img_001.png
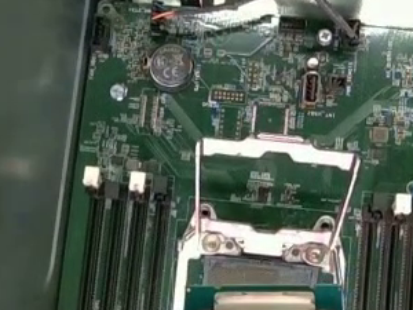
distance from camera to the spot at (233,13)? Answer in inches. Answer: about 10.1in
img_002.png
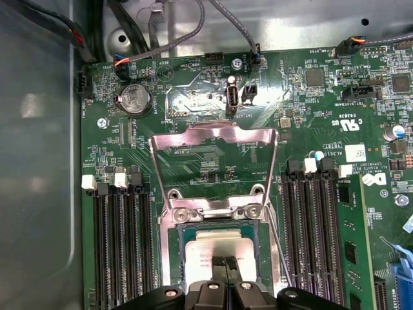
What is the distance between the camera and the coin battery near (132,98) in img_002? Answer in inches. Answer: about 6.7in
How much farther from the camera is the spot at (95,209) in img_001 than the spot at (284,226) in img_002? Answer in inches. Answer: 3.6in
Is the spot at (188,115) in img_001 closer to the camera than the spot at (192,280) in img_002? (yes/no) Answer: no
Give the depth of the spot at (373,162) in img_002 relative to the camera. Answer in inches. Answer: about 6.6in
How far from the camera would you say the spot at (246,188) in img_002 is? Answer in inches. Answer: about 6.7in
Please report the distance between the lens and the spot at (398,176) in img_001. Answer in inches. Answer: about 9.8in
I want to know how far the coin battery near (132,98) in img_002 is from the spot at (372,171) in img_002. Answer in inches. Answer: about 6.6in
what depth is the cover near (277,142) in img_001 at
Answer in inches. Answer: about 8.0in
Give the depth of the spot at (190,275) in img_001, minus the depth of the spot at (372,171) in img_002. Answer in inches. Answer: 3.4in
